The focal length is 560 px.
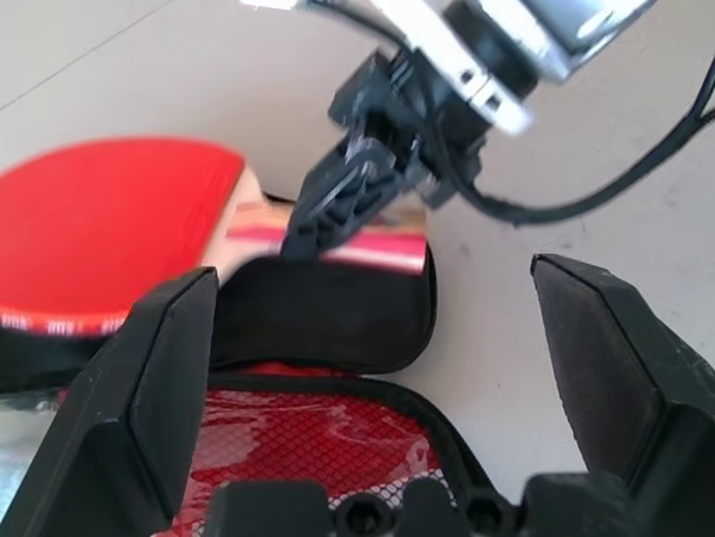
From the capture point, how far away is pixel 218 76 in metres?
0.47

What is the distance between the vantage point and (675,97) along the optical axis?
44.4cm

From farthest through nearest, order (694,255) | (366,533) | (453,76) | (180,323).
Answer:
(694,255) > (453,76) > (180,323) > (366,533)

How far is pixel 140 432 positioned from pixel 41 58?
0.54 m

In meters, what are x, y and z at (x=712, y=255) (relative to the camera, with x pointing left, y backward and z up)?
(-0.205, -0.326, 0.007)

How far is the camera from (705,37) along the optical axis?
20.26 inches

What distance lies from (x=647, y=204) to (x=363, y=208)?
20.4cm

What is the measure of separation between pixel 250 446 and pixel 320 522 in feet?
0.59

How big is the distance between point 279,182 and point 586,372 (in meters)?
0.30

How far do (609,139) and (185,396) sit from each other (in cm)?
39.4

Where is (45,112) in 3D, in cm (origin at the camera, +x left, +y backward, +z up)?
(25.2, -43.3, 12.6)

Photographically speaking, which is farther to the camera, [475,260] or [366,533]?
[475,260]

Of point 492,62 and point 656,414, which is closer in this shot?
point 656,414

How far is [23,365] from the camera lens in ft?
0.92

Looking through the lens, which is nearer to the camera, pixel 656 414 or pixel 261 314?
pixel 656 414

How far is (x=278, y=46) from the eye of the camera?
0.51 m

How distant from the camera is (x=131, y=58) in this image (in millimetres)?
494

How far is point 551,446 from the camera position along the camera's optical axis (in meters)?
0.25

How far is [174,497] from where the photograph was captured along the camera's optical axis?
0.09 m

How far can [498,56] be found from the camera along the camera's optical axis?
0.740 ft

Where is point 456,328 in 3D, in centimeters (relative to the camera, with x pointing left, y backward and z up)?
(-5.2, -29.5, -3.1)

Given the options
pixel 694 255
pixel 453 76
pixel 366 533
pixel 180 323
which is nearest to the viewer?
pixel 366 533

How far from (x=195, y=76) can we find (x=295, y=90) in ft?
0.30
